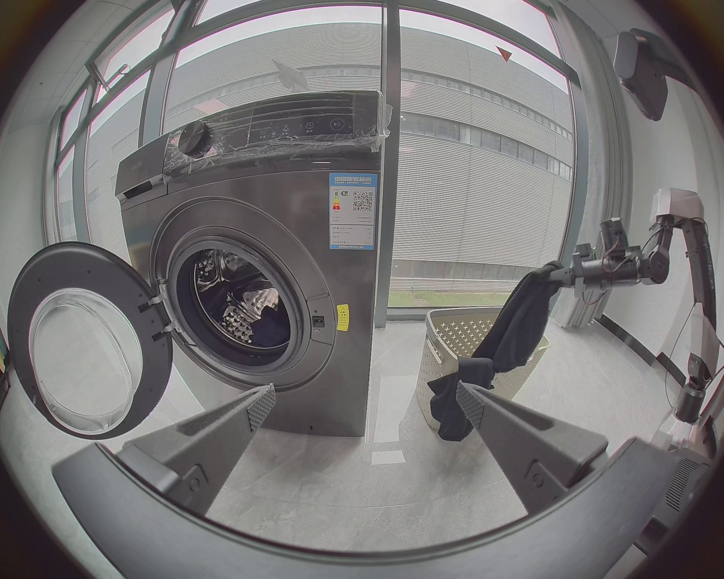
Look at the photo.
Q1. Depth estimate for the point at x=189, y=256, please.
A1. about 29.2 centimeters

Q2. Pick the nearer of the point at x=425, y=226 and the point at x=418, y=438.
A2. the point at x=418, y=438

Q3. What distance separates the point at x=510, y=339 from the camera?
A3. about 36.4 centimeters

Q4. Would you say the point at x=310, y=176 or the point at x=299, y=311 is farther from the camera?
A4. the point at x=299, y=311

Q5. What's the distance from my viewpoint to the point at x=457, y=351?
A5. about 69.1 centimeters

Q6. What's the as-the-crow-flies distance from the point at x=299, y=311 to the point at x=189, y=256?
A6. about 24.2 centimeters

